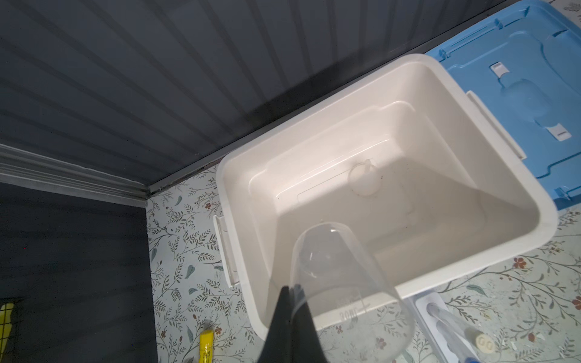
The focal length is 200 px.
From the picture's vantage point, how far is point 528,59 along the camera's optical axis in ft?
1.213

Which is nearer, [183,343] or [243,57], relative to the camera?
[243,57]

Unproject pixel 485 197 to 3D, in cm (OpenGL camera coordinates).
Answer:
(23.3, -1.9, -24.2)

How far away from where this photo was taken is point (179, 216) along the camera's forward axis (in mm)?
510

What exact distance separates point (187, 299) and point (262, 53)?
498 mm

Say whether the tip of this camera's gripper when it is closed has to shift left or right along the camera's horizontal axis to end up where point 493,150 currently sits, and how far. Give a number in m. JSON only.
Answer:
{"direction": "right", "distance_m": 0.213}

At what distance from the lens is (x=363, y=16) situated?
0.359 meters

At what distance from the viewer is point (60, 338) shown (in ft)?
1.158

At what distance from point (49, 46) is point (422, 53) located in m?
0.637

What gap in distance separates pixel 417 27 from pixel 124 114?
0.597 metres

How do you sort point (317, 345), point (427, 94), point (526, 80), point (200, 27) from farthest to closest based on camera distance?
point (526, 80)
point (200, 27)
point (427, 94)
point (317, 345)

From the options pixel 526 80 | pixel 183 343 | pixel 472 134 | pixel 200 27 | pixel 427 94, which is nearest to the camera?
pixel 472 134

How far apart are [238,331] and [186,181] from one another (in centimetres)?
34.9

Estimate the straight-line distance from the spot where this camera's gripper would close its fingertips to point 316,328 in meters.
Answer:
0.041

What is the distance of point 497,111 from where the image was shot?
0.364 metres

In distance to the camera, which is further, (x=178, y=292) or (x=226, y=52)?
(x=178, y=292)

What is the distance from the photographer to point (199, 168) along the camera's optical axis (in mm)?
544

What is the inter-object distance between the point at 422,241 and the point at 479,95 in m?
0.277

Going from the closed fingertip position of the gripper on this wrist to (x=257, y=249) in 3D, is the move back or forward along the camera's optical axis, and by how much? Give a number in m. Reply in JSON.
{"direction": "forward", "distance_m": 0.207}

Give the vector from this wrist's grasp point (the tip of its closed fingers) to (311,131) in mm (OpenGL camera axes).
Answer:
(33, 122, -215)

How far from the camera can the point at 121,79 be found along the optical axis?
319mm

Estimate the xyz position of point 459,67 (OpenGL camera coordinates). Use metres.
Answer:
(0.333, 0.210, -0.401)

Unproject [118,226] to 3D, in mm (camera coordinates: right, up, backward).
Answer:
(-434, -106, -511)

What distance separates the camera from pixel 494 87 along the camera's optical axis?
37.5cm

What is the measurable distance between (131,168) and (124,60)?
292 millimetres

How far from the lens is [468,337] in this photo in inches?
7.72

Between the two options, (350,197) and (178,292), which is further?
(178,292)
